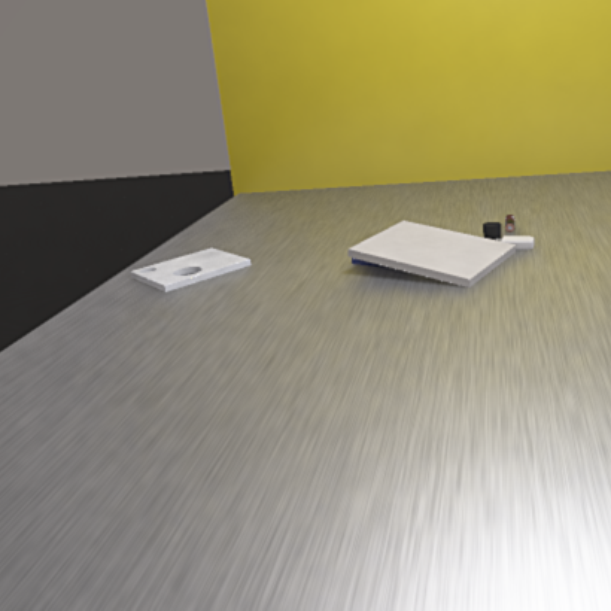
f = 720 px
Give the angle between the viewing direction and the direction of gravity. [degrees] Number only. 70
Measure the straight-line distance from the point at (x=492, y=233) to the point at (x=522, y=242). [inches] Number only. 2.2
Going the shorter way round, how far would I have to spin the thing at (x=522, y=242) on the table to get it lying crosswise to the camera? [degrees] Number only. 22
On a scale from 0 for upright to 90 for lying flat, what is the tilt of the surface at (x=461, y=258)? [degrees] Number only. 82
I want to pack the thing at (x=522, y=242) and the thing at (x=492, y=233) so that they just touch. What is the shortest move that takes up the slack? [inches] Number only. 0.5
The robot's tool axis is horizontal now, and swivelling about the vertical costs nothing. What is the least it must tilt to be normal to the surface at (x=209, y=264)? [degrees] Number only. 89
